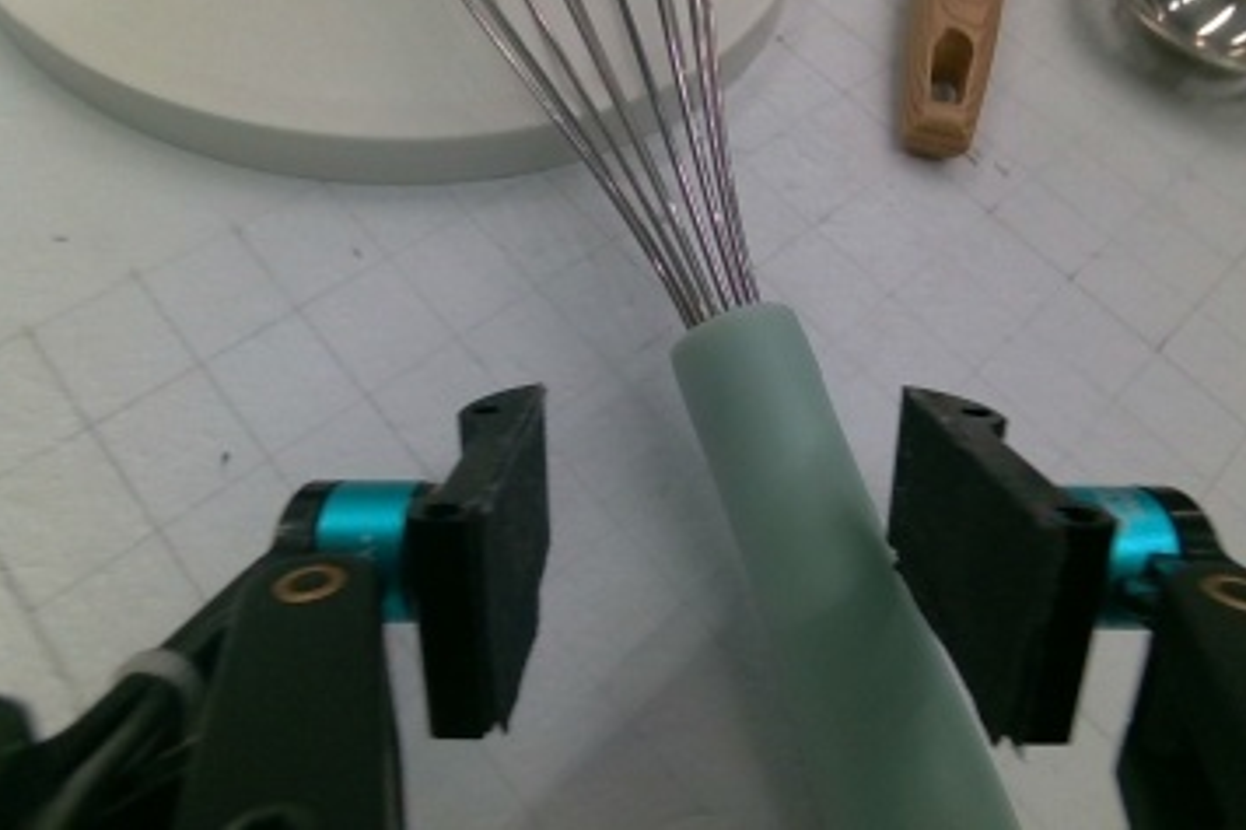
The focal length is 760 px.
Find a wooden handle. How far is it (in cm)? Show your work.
Position in the image: (953, 99)
Opposite edges: (909, 68), (989, 76)
Size in pixels = sqrt((989 - 909)^2 + (76 - 68)^2) = 80 px
Real size: about 2.0 cm
Distance from the camera = focal length * real size / size in pixels = 760 * 2.0 / 80 = 19.0 cm
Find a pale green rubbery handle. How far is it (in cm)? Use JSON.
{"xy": [901, 772], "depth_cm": 8.5}
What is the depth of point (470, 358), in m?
0.143
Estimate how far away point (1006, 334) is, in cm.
16.3
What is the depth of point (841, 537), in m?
0.093
